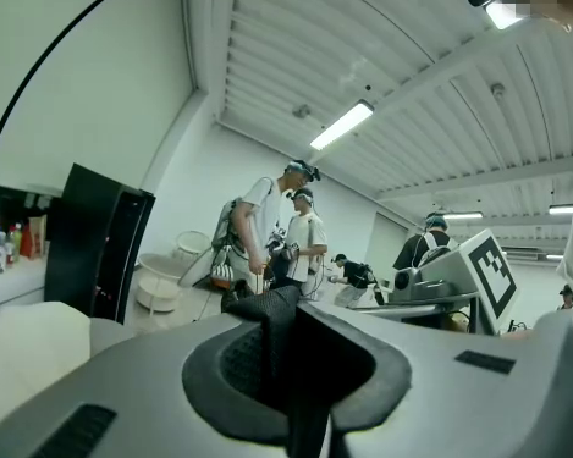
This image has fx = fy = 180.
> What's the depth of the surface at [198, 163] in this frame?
Roughly 2971 millimeters from the viewpoint.
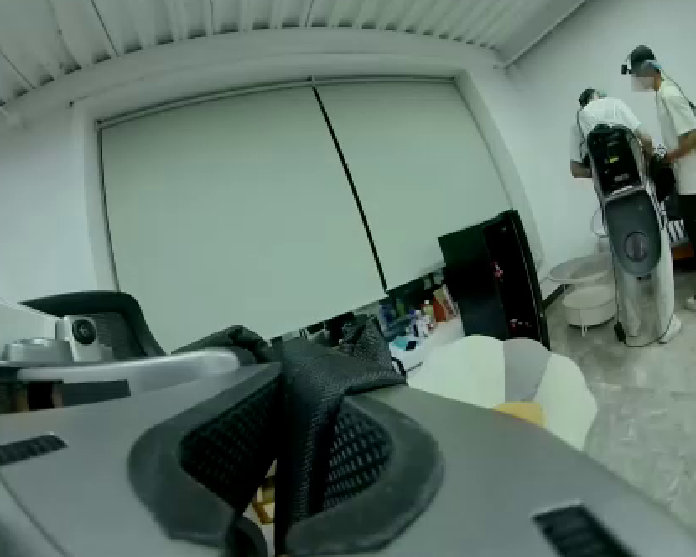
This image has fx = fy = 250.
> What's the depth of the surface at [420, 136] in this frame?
Roughly 2090 millimeters from the viewpoint.
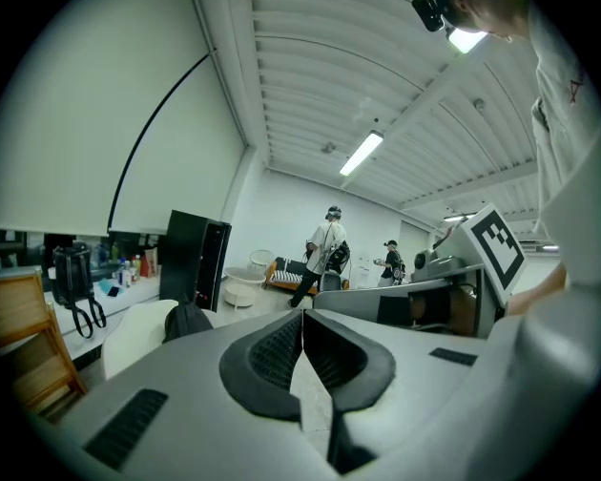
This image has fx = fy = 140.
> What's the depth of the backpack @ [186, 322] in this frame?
Roughly 512 millimeters from the viewpoint.
